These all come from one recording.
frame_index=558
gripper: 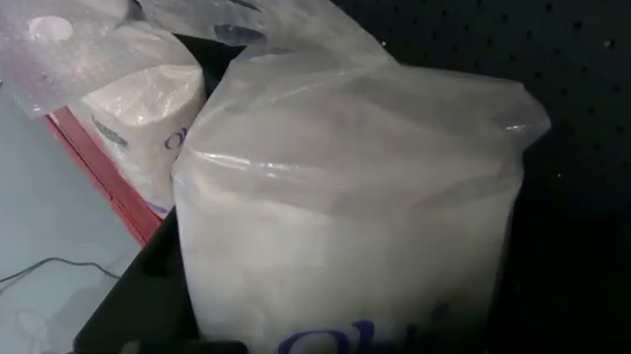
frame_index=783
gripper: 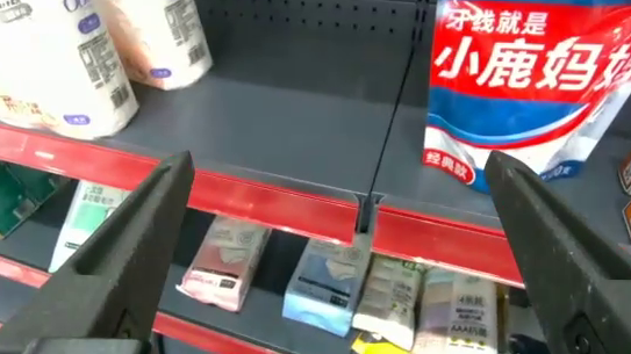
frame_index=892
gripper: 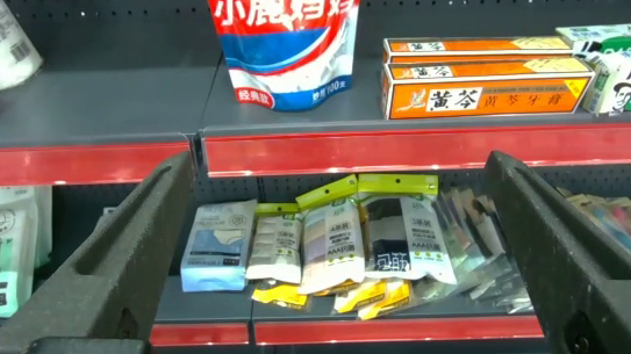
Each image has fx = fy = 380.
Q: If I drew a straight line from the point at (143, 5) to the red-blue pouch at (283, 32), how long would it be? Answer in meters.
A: About 0.33 m.
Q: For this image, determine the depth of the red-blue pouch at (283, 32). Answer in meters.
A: About 0.34 m.
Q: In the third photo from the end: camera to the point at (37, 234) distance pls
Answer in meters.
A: About 1.28 m.
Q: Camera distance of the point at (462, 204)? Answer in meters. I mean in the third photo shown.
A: About 0.84 m.
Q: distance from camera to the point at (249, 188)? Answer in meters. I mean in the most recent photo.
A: About 0.82 m.
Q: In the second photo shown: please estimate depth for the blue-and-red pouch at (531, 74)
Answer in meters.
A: About 0.25 m.
